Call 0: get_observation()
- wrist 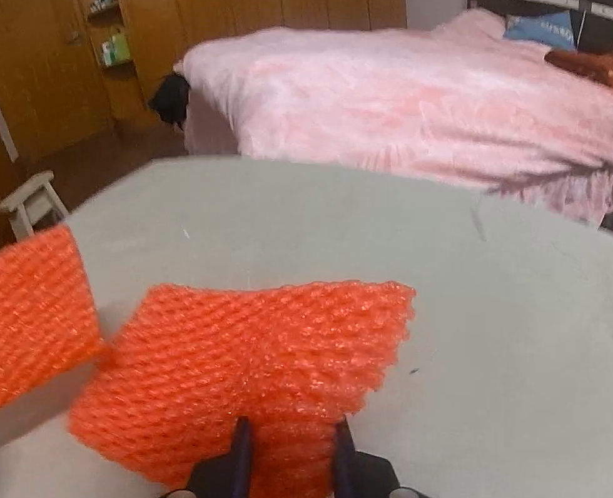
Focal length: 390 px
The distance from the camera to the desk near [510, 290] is 207mm.
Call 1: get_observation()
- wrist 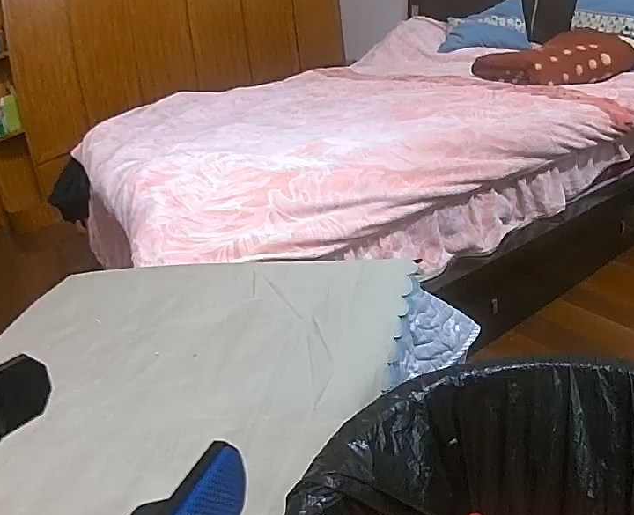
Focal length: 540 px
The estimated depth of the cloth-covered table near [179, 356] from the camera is 556mm.
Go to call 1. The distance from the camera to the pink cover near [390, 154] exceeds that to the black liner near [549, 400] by 672mm.
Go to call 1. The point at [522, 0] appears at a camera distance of 2260mm.
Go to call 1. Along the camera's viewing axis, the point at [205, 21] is 3265mm out.
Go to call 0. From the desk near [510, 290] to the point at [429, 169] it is 308mm.
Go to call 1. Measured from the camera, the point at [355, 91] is 1829mm away.
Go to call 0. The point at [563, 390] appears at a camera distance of 148mm.
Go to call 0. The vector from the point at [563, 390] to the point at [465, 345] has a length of 58mm.
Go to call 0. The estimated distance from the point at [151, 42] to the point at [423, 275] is 2937mm.
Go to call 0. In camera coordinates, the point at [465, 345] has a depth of 178mm.
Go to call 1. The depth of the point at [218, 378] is 507mm.
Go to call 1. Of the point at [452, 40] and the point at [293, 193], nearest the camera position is the point at [293, 193].
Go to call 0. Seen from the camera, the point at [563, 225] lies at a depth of 262mm.
